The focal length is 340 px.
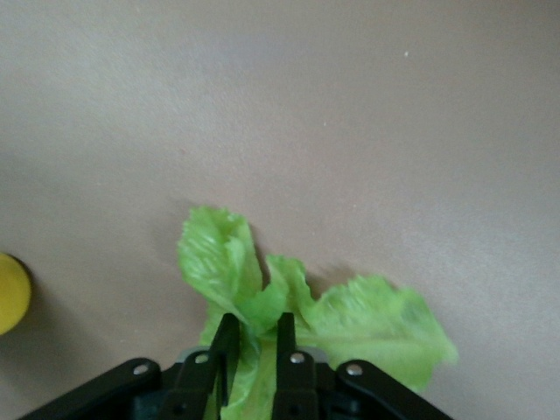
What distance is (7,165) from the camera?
0.588 ft

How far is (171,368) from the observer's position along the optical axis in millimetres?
121

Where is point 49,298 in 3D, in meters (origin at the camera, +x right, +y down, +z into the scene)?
(-0.124, 0.047, 0.179)

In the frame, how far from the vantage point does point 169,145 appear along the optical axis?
0.593 ft

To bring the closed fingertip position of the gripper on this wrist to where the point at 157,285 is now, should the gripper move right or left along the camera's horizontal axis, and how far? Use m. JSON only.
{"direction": "left", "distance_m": 0.055}

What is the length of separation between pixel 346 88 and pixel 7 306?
0.204 metres

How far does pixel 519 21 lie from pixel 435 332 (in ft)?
0.576

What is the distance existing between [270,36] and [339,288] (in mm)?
140

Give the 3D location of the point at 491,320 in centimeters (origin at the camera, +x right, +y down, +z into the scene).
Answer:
(11.5, 6.0, 18.4)

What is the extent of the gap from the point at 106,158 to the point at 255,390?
0.458ft

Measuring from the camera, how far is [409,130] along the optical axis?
183 mm

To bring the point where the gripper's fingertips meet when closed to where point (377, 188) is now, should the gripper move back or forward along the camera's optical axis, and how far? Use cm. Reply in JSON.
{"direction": "forward", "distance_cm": 1.9}

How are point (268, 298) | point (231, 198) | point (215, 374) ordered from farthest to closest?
point (231, 198)
point (268, 298)
point (215, 374)

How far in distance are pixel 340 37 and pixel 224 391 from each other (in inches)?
7.08

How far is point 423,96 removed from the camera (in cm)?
18.4

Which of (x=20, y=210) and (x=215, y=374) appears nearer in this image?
(x=215, y=374)

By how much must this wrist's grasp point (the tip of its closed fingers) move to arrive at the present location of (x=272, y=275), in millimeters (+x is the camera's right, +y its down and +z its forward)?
(6, -27, 9)

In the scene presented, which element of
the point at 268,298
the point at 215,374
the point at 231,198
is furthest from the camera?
the point at 231,198

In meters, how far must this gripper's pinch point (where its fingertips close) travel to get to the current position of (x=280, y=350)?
0.040

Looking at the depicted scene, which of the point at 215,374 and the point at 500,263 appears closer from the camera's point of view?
the point at 215,374

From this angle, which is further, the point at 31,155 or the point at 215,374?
the point at 31,155

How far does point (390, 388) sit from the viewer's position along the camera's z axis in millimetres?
101

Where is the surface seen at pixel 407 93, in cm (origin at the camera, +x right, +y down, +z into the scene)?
(6.8, -6.4, 18.3)

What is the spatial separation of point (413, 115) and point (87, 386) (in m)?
0.187

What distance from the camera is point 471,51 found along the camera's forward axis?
0.604 feet

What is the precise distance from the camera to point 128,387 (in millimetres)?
102

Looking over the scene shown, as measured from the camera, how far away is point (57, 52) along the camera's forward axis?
18.0cm
